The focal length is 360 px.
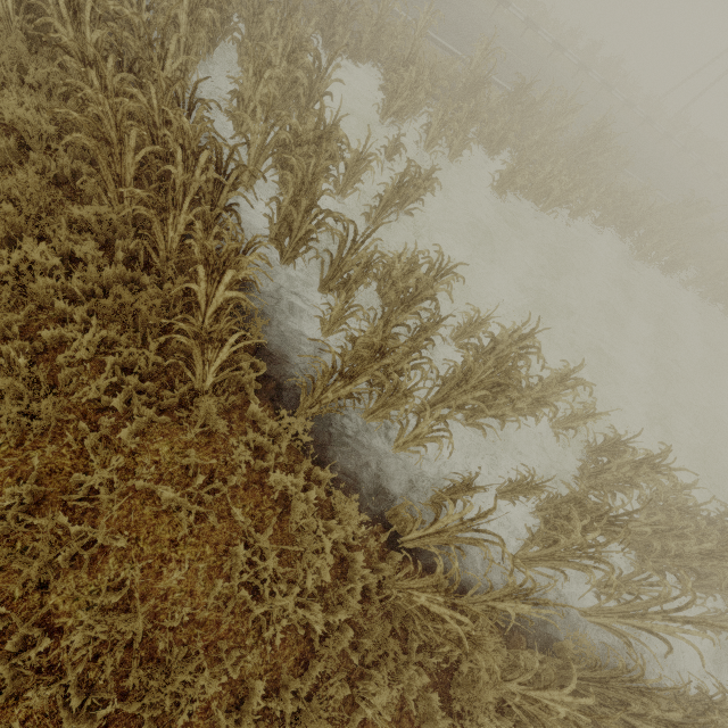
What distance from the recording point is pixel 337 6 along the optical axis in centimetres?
938

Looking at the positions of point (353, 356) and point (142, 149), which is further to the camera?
point (353, 356)

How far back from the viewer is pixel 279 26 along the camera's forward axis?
25.6 ft

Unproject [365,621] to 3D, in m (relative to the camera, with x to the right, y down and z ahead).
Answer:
(0.02, 3.17, 4.48)

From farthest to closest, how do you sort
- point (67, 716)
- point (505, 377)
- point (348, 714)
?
point (505, 377)
point (348, 714)
point (67, 716)

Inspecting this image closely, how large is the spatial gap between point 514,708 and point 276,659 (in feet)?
9.83

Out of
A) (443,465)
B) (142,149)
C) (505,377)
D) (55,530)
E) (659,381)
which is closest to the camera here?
(55,530)

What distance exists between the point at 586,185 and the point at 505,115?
12.7ft

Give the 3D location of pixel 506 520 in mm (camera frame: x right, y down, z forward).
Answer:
(2502, 2741, 6379)

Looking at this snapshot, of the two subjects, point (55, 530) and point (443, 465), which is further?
point (443, 465)

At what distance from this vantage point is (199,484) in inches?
169

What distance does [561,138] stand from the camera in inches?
615

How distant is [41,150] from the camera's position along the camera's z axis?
4984 millimetres

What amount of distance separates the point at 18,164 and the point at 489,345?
789 cm

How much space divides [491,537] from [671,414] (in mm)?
9395

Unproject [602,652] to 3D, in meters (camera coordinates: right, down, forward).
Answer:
(3.90, 4.72, 5.95)

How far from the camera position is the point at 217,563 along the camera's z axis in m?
4.05

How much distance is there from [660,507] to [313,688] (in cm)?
752

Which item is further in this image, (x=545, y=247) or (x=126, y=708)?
(x=545, y=247)

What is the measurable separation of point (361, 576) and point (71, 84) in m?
8.02

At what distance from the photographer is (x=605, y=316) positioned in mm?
12227

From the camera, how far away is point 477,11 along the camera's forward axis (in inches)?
675

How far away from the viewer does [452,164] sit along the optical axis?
10.8 metres
